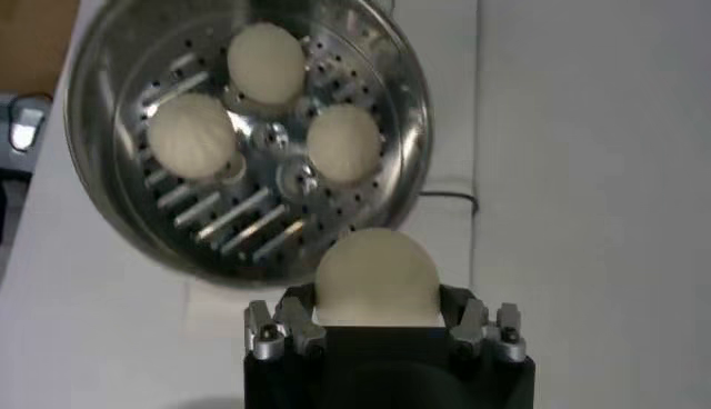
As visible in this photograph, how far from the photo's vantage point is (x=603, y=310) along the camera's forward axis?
336mm

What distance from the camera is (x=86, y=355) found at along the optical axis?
0.425 meters

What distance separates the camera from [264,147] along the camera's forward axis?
0.368 metres

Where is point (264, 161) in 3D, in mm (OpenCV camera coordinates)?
(-95, -45, 366)

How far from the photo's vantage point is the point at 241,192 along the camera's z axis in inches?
14.01

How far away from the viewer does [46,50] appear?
1.106 metres

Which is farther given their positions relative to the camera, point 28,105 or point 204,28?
point 28,105

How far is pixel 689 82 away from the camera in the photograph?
0.971ft

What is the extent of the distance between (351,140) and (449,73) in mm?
348

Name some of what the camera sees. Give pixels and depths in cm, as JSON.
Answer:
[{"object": "steel basket", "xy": [250, 139], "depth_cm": 36.6}]

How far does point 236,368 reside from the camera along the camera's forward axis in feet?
1.507

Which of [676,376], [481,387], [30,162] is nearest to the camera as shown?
[481,387]

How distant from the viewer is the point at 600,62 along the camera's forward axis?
38.5 cm

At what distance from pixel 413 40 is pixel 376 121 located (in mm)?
284

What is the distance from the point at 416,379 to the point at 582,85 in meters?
0.407

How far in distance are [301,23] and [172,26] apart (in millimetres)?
129

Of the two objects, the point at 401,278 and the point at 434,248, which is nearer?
the point at 401,278

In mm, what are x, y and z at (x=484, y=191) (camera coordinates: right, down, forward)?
(192, -22, 556)
